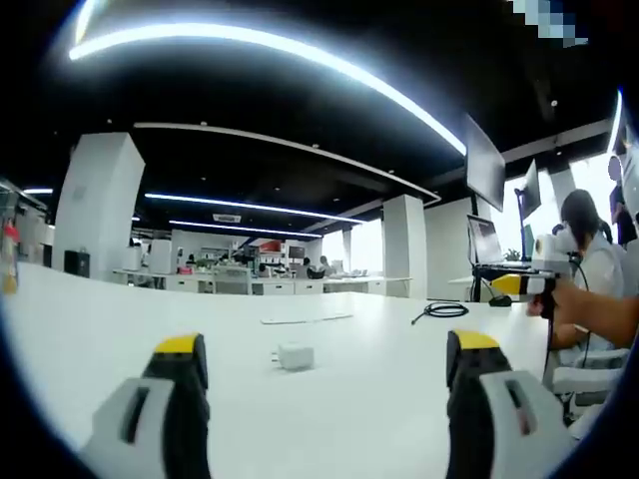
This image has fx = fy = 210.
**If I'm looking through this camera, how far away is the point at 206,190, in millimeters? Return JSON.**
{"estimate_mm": 4245}

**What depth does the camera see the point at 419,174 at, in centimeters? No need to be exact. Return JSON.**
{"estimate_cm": 386}

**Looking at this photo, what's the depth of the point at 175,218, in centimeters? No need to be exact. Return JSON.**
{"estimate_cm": 538}

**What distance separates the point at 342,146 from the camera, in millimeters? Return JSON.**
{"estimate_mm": 3161}

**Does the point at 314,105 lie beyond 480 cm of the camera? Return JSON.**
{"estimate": false}

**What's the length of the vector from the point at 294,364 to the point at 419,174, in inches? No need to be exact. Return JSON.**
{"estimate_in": 173}

